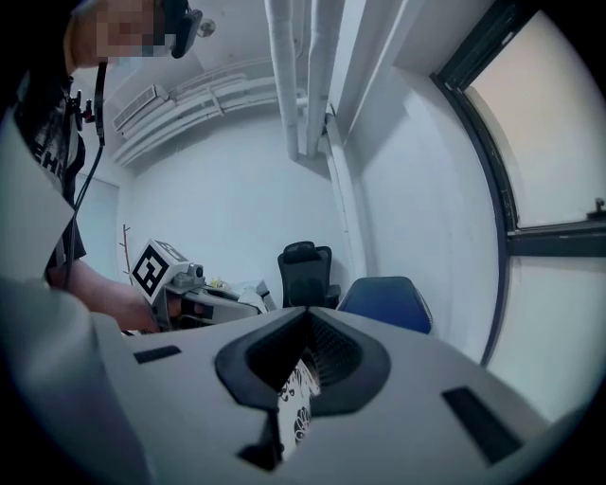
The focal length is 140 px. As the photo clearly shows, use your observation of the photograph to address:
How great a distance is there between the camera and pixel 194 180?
1.475 m

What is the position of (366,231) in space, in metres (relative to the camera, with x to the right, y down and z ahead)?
(0.544, -0.069, 1.207)

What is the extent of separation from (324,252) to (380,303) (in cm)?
71.4

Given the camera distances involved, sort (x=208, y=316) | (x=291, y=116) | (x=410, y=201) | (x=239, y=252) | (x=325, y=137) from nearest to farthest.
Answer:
(x=208, y=316) < (x=410, y=201) < (x=291, y=116) < (x=325, y=137) < (x=239, y=252)

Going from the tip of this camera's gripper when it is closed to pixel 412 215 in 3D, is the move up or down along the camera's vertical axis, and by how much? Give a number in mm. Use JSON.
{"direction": "up", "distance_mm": 174}

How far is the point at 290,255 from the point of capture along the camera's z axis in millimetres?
1289

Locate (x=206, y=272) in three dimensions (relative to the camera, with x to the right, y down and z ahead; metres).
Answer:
(-1.150, 0.385, 1.453)

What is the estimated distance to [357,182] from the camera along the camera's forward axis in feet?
3.928

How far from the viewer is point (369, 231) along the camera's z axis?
114.7cm

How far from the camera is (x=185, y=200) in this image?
1.467 metres

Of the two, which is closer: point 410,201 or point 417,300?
point 417,300

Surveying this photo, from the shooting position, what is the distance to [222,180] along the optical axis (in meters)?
1.478

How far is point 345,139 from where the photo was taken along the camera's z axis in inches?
47.37

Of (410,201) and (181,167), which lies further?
(181,167)

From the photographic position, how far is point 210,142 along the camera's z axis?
4.895ft

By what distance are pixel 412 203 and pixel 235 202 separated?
159.2 centimetres

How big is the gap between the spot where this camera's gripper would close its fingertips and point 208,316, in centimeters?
13.5

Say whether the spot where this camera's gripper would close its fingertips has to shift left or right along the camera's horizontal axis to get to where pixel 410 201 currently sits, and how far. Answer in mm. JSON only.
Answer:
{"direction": "right", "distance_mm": 537}

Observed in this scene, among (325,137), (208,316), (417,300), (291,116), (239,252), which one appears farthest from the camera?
(239,252)

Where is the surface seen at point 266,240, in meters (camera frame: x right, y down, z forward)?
(-0.408, 0.008, 1.465)

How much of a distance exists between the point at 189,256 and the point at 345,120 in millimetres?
2175

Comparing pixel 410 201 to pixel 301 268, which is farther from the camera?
pixel 301 268

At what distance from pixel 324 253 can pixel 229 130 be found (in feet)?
6.526

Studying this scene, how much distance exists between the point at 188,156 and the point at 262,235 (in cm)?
159.7

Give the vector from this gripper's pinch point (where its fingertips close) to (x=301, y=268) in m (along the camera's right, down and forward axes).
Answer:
(-0.029, 0.214, 1.179)

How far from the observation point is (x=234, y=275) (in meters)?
1.454

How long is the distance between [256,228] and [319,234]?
0.673 metres
